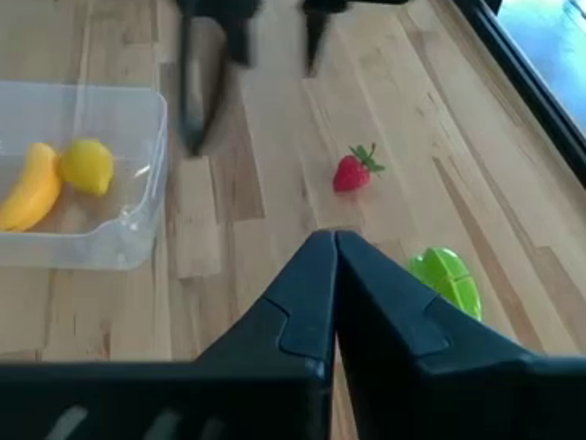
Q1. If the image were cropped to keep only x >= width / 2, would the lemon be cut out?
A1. yes

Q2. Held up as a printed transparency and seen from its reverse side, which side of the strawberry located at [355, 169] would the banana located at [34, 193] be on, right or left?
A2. right

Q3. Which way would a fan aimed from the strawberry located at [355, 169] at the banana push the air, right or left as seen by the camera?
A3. left

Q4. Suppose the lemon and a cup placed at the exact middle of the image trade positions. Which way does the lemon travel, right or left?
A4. right

